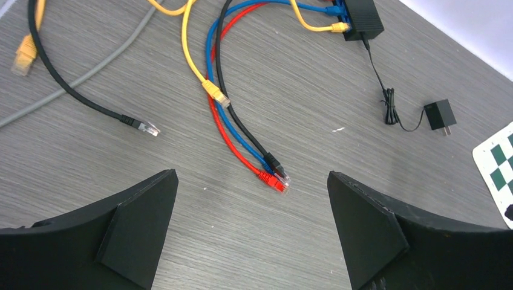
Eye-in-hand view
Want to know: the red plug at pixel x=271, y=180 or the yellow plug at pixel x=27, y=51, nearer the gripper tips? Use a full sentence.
Of the red plug at pixel x=271, y=180 and the yellow plug at pixel x=27, y=51, the one with less distance to the fingertips is the red plug.
